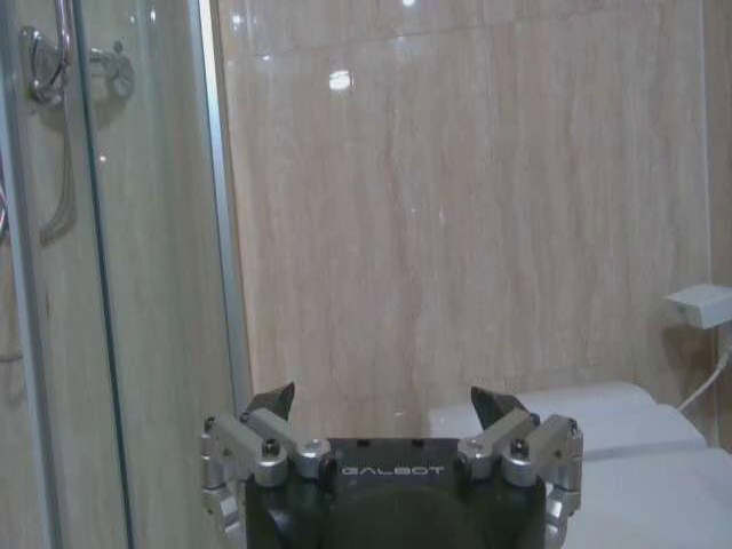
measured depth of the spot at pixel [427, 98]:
832 mm
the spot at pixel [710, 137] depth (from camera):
833 mm
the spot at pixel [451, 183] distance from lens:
836 mm
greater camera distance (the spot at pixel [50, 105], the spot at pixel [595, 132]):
the spot at pixel [595, 132]
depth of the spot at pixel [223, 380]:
803 mm
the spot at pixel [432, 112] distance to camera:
832 mm
